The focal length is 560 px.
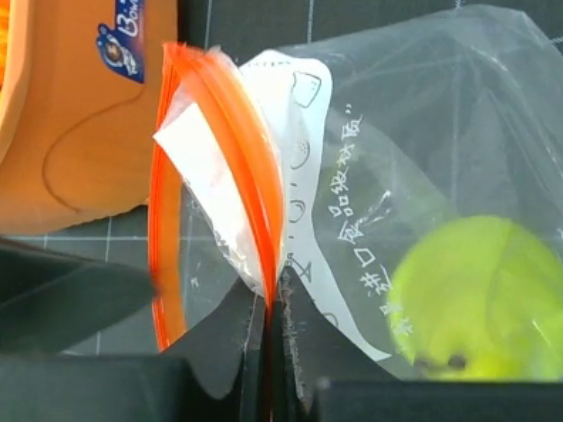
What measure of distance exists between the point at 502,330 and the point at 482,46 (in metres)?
0.170

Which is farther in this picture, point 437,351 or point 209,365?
point 437,351

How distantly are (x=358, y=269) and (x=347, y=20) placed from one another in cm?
17.2

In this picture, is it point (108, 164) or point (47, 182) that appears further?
point (108, 164)

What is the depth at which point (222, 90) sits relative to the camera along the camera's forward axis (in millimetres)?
130

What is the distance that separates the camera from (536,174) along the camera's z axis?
1.047 feet

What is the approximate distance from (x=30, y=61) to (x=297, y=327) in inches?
11.42

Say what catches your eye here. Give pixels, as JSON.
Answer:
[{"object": "orange-red zipper", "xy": [158, 232]}]

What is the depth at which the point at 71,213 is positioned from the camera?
0.429 m

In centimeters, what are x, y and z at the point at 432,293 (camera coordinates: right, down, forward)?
(9.2, 5.0, 33.9)

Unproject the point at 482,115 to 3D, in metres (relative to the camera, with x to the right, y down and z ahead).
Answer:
(0.123, -0.058, 0.341)

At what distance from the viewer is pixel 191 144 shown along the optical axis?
140 mm

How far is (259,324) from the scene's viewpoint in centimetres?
10.6

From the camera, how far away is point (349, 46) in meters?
0.375

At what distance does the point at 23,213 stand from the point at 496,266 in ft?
1.075

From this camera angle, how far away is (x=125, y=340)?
1.550 ft

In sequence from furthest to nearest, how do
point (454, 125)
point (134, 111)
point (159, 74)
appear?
point (159, 74) > point (134, 111) > point (454, 125)

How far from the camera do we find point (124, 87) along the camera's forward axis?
39.1 centimetres
